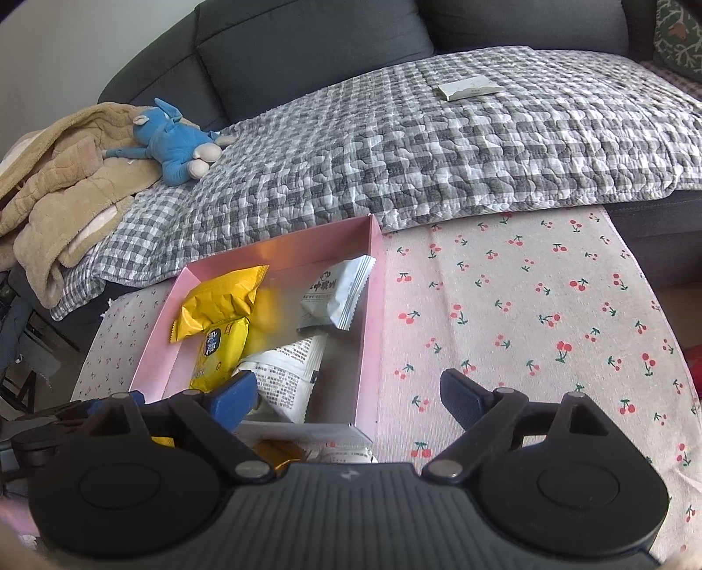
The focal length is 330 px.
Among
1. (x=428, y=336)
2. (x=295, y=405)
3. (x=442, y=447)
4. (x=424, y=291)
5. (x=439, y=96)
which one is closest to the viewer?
(x=442, y=447)

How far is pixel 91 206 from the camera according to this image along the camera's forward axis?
58.2 centimetres

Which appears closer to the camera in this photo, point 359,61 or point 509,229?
point 509,229

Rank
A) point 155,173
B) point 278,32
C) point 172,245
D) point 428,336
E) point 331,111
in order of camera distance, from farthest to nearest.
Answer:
1. point 155,173
2. point 278,32
3. point 331,111
4. point 172,245
5. point 428,336

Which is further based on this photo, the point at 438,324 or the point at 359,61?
the point at 359,61

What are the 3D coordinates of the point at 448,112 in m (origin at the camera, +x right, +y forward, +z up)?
(0.117, 0.323, 0.216)

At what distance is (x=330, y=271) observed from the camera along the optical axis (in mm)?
274

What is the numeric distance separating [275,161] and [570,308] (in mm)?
408

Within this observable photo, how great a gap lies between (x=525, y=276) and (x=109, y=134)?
1.120 meters

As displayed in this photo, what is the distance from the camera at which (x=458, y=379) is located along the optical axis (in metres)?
0.119

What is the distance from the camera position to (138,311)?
45.1cm

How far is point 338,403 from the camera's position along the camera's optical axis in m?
0.241

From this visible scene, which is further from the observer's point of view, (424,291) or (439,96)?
(439,96)

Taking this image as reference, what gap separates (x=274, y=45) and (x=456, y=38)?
17.02 inches

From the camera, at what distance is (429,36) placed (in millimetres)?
583

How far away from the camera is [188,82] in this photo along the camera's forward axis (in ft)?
2.280

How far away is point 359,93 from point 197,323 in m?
0.489

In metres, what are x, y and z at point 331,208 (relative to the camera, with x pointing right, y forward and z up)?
(-0.018, 0.348, 0.098)

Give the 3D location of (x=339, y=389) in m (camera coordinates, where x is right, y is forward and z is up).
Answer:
(-0.007, 0.249, -0.071)

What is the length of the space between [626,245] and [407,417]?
277mm

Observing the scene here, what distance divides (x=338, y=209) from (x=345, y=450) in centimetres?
24.3

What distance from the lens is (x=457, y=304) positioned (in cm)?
26.0

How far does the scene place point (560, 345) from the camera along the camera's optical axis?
0.204 m
